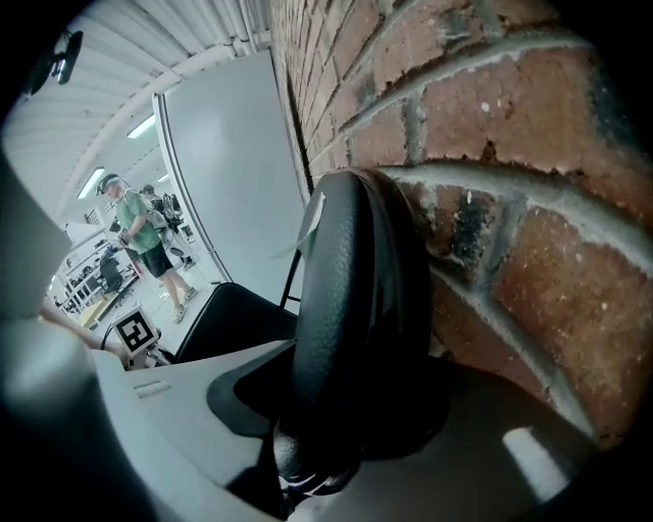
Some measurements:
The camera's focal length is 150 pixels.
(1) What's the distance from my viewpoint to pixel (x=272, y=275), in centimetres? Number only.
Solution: 80.0
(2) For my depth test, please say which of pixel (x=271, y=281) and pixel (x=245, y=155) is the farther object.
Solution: pixel (x=271, y=281)
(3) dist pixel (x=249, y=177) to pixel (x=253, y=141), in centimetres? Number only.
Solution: 14.9
